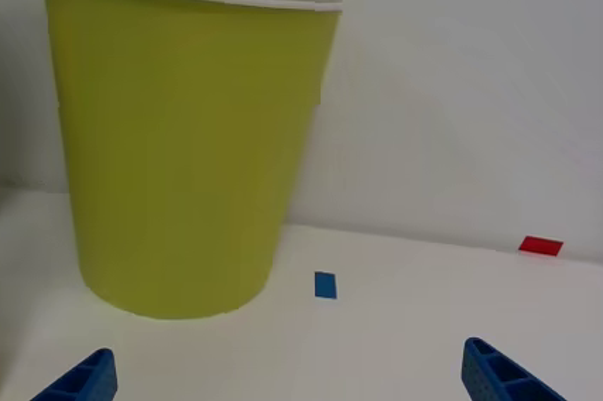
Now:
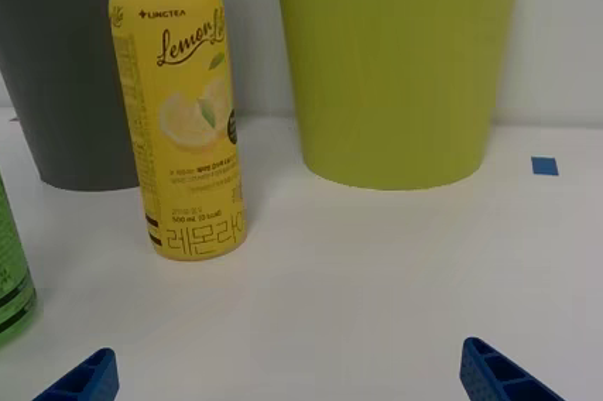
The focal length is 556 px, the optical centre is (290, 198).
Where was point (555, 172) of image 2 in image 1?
[334, 295]
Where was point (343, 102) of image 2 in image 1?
[125, 231]
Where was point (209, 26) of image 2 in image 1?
out of view
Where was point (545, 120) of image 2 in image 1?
[331, 221]
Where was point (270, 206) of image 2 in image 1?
[32, 345]
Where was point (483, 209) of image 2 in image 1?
[264, 349]
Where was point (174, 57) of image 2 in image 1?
out of view
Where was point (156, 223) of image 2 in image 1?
out of view
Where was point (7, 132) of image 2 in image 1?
out of view
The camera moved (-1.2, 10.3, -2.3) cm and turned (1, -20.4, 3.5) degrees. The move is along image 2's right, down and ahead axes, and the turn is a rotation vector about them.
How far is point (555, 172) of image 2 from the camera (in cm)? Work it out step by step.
In image 1: (334, 295)
Lens distortion: small
Corrected for the turn = (334, 295) rotated by (-1, 20.4, -3.5) degrees = (556, 306)
Parallax in y = 306 − 172 = 134 px
Pixels from centre = 306 − 198 = 108 px
Depth = (focal length × move down − pixels from centre × move ahead) / parallax = (556 × 10.3 − 108 × (-2.3)) / 134 = (5726.8 − (-248.4)) / 134 = 5975.2 / 134 = 44.6 cm
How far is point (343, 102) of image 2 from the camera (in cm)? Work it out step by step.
In image 1: (125, 231)
Lens distortion: small
Corrected for the turn = (125, 231) rotated by (-1, 20.4, -3.5) degrees = (330, 243)
Parallax in y = 243 − 102 = 141 px
Pixels from centre = 243 − 198 = 45 px
Depth = (focal length × move down − pixels from centre × move ahead) / parallax = (556 × 10.3 − 45 × (-2.3)) / 141 = (5726.8 − (-103.5)) / 141 = 5830.3 / 141 = 41.3 cm
